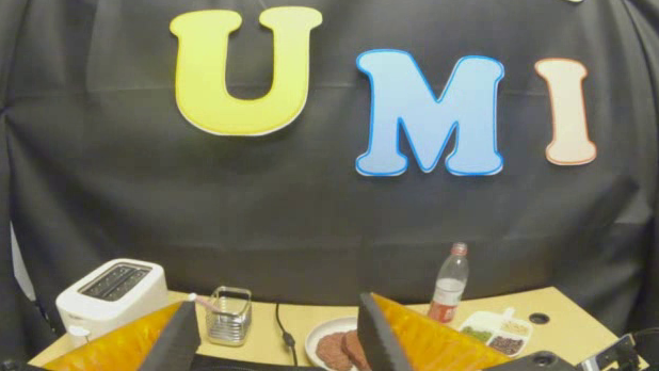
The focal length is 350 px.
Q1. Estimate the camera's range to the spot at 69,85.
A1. roughly 621 mm

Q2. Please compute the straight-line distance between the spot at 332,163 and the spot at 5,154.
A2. roughly 903 mm

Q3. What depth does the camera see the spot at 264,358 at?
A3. roughly 552 mm

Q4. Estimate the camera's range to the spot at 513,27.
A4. roughly 633 mm

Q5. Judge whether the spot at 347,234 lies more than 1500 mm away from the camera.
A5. no

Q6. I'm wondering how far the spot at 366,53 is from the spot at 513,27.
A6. roughly 380 mm

